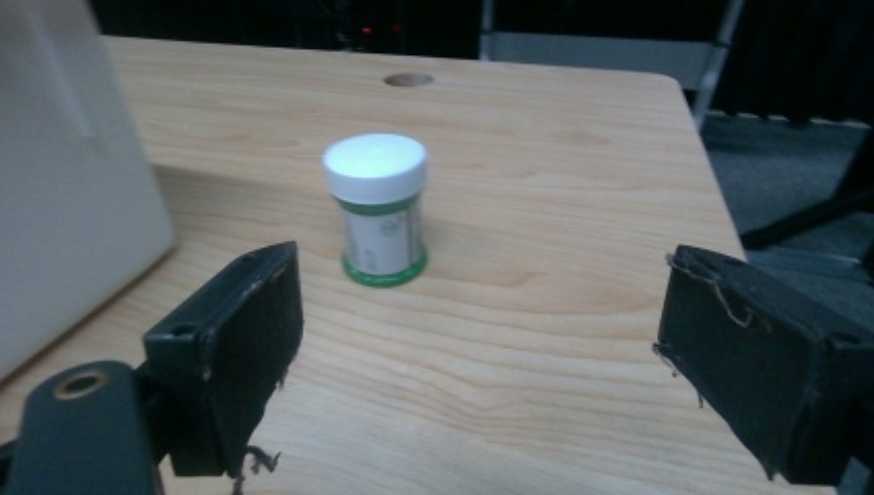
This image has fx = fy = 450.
<question>Edge to edge, how wide is the white lid, in millimetres?</question>
<answer>about 37 mm</answer>
<question>Could you estimate how far the white lid is from the camera, in millimetres?</question>
<answer>about 173 mm</answer>
